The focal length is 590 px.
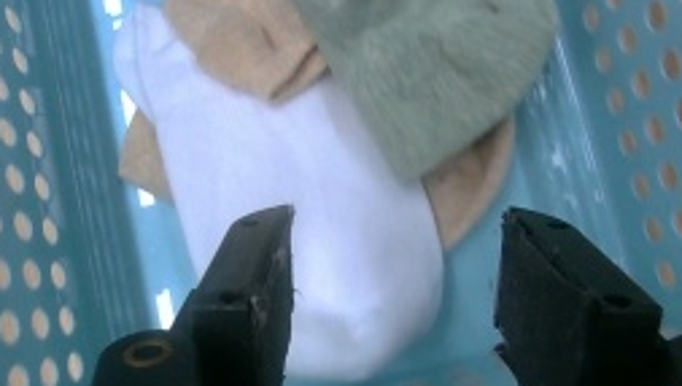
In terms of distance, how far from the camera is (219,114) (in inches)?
7.68

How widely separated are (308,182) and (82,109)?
0.307 feet

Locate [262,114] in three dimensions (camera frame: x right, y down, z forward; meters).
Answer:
(-0.026, -0.026, 0.195)

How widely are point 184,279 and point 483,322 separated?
10.8 centimetres

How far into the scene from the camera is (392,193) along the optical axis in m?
0.195

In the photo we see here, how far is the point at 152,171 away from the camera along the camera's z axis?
0.206 meters

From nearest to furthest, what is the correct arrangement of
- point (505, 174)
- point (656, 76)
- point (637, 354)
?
1. point (637, 354)
2. point (656, 76)
3. point (505, 174)

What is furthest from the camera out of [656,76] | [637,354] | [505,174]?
[505,174]

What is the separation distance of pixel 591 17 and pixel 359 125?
0.089 m

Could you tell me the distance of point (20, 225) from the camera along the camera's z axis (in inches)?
6.88

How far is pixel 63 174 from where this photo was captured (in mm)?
208

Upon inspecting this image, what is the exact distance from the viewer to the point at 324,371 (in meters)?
0.182

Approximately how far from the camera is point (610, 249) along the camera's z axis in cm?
21.1

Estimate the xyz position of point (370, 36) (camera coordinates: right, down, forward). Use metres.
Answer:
(0.009, -0.046, 0.178)

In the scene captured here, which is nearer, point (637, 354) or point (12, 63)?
point (637, 354)

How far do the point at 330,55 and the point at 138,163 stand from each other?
7.8 cm

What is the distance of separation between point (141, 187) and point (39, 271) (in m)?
0.046

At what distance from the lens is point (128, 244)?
210 mm

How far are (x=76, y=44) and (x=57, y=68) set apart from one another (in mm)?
12

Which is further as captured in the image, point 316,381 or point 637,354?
point 316,381

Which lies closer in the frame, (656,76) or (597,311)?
(597,311)

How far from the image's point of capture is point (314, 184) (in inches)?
7.56

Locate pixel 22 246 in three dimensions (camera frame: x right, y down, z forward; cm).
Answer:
(-9.5, 1.6, 17.3)
